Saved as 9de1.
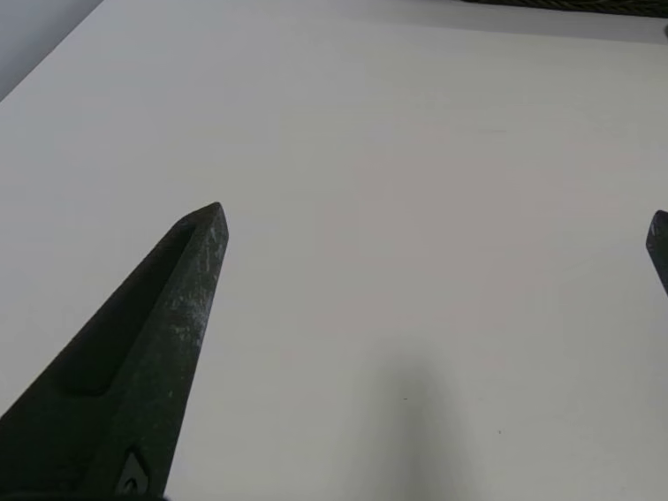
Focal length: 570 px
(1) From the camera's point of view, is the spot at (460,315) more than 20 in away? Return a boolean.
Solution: false
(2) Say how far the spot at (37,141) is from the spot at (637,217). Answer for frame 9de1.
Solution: 11.8 in
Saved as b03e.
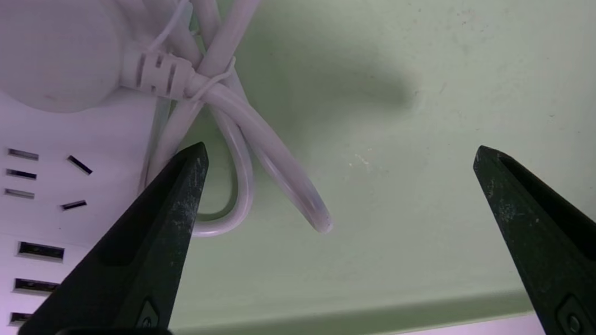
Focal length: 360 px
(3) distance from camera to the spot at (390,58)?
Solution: 5.6 in
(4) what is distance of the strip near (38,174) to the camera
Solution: 4.2 in
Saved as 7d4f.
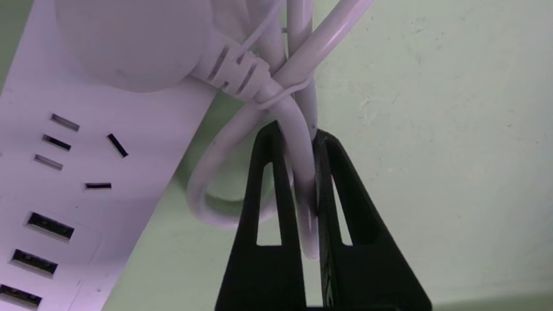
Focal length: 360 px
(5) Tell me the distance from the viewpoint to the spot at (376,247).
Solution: 3.9 in
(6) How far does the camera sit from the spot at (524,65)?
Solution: 6.1 in
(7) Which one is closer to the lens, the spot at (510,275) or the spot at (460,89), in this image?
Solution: the spot at (460,89)
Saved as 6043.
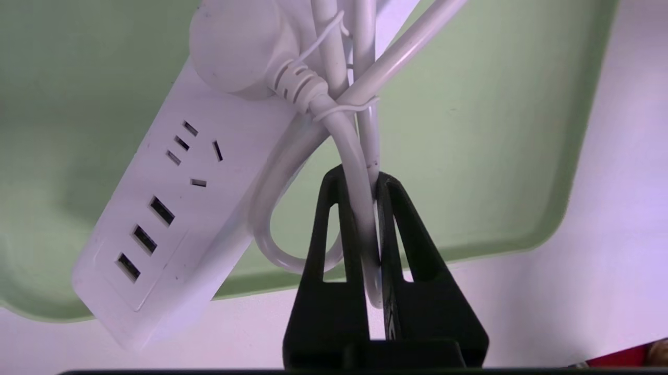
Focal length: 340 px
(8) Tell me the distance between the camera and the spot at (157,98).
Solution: 6.8 in
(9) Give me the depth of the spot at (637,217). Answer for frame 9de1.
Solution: 10.1 in
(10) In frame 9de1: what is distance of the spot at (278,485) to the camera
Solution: 6.9 in
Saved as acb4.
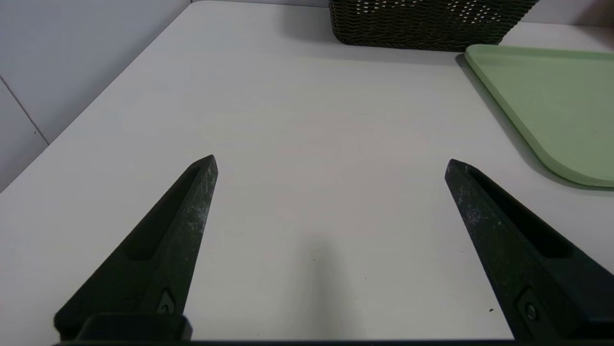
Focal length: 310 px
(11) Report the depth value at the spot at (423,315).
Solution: 6.8 in
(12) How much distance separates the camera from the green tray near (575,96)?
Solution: 14.0 in
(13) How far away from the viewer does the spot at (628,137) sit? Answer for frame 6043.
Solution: 11.6 in
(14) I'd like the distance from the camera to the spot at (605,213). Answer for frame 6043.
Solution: 12.3 in
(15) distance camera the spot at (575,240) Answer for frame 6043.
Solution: 12.2 in
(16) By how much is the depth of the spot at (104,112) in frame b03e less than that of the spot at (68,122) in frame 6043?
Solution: 2.5 in
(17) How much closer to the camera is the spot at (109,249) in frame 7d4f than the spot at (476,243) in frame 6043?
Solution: 5.9 in
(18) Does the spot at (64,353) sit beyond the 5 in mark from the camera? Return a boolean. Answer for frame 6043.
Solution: true
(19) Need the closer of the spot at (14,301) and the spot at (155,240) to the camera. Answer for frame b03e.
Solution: the spot at (155,240)
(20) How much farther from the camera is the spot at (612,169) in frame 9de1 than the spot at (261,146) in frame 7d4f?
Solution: 5.5 in
